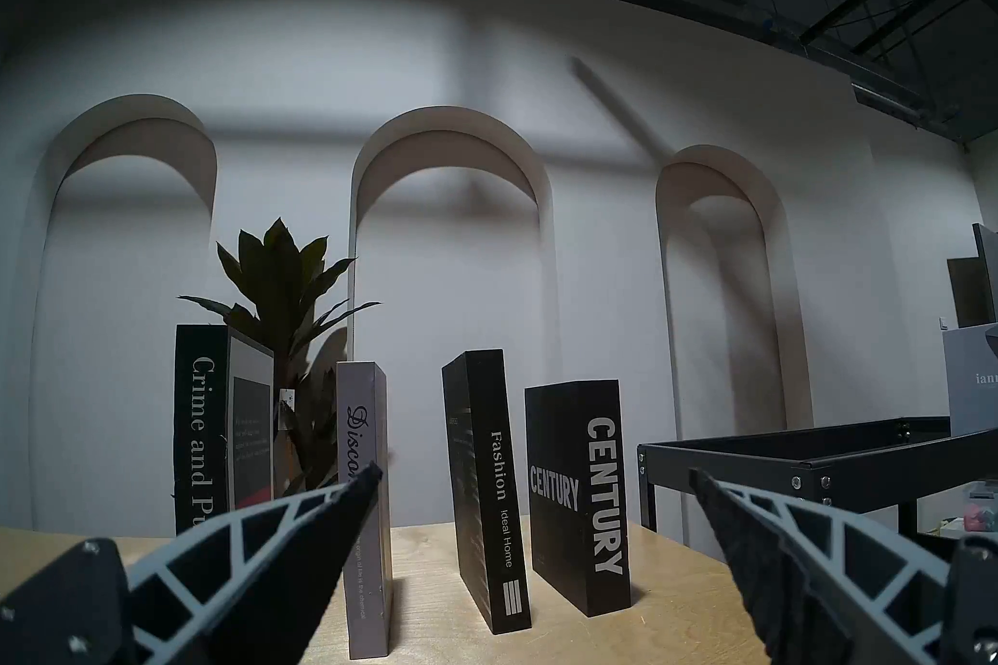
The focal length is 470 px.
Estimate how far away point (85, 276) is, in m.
1.508
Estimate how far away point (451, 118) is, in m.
1.928
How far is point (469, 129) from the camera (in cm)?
199.9
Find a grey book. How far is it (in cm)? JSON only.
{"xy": [360, 379], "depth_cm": 37.2}
